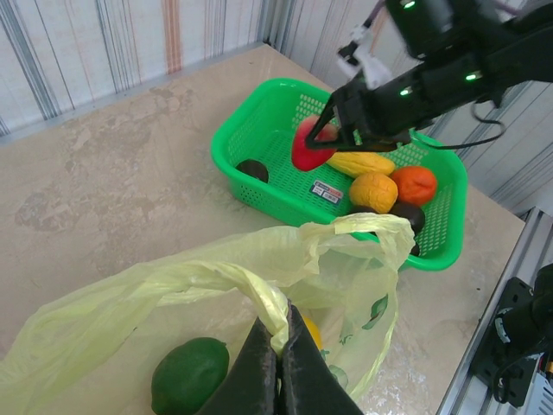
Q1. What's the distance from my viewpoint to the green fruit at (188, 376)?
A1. ~334 mm

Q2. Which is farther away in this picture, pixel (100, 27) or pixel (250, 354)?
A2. pixel (100, 27)

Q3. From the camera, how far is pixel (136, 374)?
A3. ~374 mm

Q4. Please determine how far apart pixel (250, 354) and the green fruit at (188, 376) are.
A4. ~311 mm

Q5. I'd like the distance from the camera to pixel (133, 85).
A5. ~682 mm

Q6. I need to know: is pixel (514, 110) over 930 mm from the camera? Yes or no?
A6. no

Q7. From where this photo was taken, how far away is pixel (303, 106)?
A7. ~618 mm

